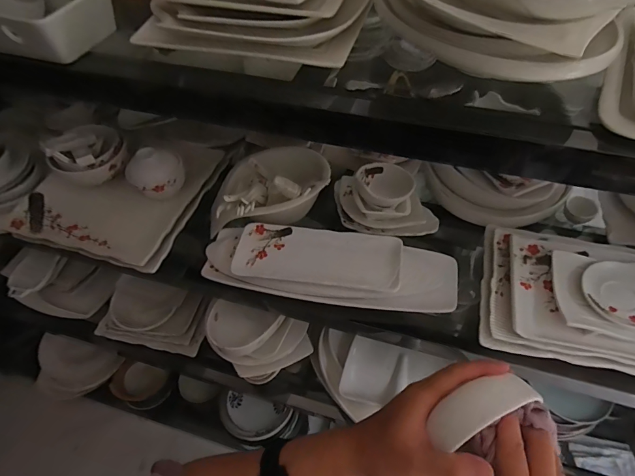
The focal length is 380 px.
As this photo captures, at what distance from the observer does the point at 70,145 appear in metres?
0.82

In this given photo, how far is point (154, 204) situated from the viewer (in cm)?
81.5

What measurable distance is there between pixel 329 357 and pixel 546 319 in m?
0.50

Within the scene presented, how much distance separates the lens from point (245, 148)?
0.93 m

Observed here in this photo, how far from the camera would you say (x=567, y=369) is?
1.828 ft

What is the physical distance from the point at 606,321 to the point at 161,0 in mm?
789

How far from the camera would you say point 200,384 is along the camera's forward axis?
53.82 inches

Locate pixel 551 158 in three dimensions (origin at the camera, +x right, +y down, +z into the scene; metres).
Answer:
(1.050, -0.354, 1.654)

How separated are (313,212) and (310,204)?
0.10 m

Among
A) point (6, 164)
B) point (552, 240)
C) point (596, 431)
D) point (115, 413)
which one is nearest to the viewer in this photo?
point (552, 240)

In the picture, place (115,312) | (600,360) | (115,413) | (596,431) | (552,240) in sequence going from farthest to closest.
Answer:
(115,413), (596,431), (115,312), (552,240), (600,360)

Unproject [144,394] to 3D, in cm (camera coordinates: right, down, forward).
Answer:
(-67.1, 61.6, 146.2)

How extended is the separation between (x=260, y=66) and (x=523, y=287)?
708 mm

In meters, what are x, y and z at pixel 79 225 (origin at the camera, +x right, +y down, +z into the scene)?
(-0.489, -0.022, 0.814)

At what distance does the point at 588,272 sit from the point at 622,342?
11.8 centimetres

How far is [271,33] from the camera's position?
51.7 centimetres

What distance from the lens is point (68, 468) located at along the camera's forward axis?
5.632 ft

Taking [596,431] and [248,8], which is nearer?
[248,8]

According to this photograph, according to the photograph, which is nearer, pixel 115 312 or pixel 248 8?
pixel 248 8

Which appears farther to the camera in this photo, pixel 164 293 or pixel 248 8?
pixel 164 293

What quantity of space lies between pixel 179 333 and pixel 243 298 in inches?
12.22

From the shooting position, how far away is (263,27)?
1.667ft

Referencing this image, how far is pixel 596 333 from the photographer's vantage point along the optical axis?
0.53 metres
